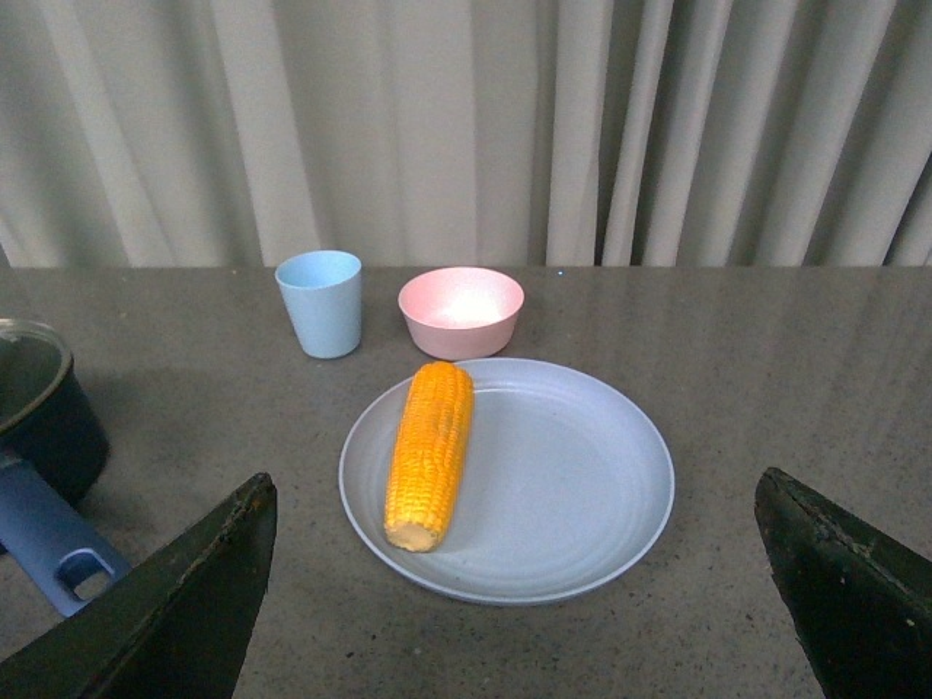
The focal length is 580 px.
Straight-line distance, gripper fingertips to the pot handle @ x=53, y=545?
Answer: roughly 269 mm
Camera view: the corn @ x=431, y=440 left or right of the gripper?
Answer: left
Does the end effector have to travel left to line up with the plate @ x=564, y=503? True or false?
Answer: false
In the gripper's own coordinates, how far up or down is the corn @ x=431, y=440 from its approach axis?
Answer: down by 172 mm
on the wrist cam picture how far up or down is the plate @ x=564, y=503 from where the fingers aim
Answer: down by 213 mm
